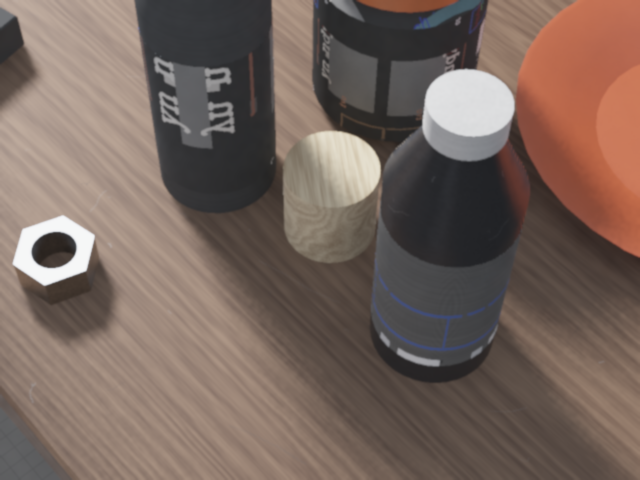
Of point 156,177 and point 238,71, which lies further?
point 156,177

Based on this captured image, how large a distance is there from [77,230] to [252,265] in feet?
0.26

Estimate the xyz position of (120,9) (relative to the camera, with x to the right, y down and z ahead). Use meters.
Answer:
(-0.106, -0.122, 0.644)

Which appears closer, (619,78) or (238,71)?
(238,71)

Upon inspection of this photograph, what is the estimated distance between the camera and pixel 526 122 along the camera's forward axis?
577 millimetres

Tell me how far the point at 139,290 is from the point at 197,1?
14.2 cm

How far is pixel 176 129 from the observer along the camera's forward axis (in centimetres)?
52.4

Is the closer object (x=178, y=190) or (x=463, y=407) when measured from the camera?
(x=463, y=407)

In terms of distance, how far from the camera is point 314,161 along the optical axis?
0.53 metres

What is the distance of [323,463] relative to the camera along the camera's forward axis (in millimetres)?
496

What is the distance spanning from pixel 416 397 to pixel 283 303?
7.4cm

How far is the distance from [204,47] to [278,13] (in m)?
0.17

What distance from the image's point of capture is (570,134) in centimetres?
58.5

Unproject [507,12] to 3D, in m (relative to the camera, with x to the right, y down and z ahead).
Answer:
(0.100, -0.121, 0.646)

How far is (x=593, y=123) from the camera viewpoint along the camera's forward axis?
0.60m

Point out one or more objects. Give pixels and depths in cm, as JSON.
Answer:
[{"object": "nut", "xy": [51, 244], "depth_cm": 54.7}]

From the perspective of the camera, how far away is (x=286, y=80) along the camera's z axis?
616mm

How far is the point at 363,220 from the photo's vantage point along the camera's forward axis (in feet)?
1.75
